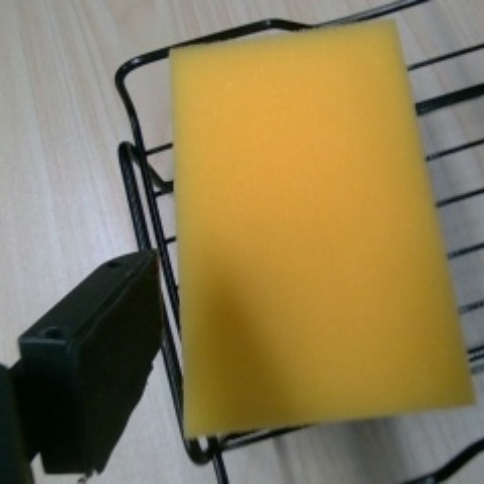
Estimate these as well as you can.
> What's the real length of the sponge at 311,212, longest dimension?
108 millimeters.
> open gripper how much for the sponge at 311,212?
I'd say 69 millimeters.
